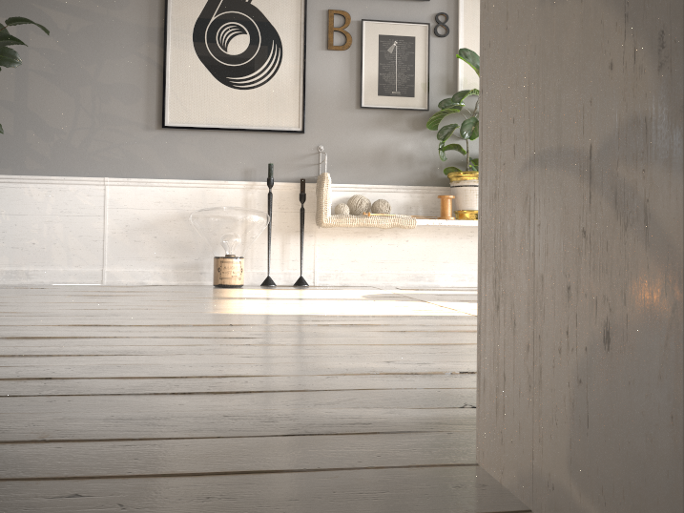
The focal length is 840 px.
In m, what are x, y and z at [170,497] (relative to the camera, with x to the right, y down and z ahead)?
(-0.16, 0.22, 0.79)

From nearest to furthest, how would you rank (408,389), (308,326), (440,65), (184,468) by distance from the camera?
(184,468) → (408,389) → (308,326) → (440,65)

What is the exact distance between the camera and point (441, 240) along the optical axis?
16.5 feet

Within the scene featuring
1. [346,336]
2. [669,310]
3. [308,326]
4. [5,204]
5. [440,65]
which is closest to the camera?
[669,310]

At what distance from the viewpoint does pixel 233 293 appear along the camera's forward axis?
4.05 meters

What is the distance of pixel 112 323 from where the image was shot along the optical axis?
2.42 m

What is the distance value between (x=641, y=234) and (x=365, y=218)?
4093 mm

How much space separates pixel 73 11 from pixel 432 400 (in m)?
4.13

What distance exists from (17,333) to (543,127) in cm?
175

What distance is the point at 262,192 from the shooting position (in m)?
4.88

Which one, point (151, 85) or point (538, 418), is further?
point (151, 85)

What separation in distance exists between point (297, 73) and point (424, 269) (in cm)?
138

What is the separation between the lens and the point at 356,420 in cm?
112

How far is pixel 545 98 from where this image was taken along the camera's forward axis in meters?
0.73

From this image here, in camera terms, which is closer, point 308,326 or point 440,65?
point 308,326

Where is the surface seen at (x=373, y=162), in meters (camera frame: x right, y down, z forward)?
(0.19, -0.56, 4.97)

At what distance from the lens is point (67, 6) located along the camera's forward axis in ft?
15.5

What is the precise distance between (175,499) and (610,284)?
44cm

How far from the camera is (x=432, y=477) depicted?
0.86 m

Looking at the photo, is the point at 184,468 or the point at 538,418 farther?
the point at 184,468

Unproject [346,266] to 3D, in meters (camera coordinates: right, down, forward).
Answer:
(0.03, 0.06, 4.96)

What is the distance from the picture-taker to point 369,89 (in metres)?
4.94

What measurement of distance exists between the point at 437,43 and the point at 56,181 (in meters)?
2.34
